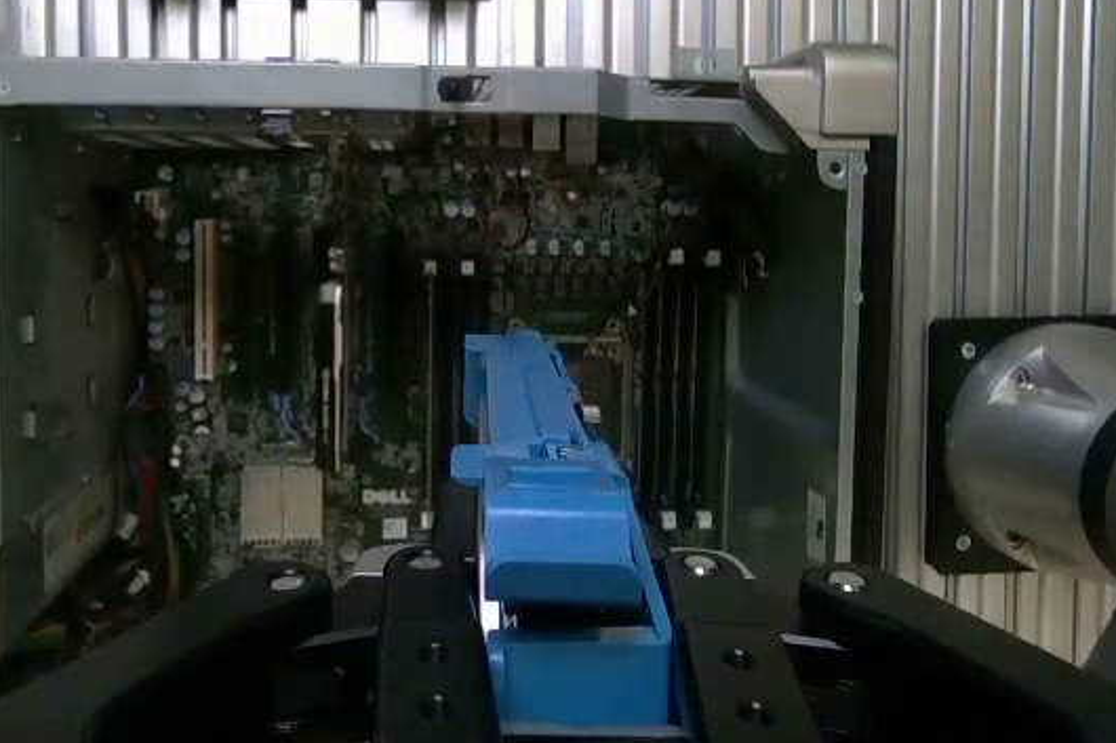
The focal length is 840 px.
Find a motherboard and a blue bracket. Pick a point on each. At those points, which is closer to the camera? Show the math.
Motherboard: at (281, 411), depth ≈ 46.3 cm
Blue bracket: at (565, 546), depth ≈ 10.7 cm
Compare the depths: 10.7 < 46.3
Closer: blue bracket
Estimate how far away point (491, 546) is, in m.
0.108
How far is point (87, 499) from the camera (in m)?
0.400
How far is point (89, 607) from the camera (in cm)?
40.4
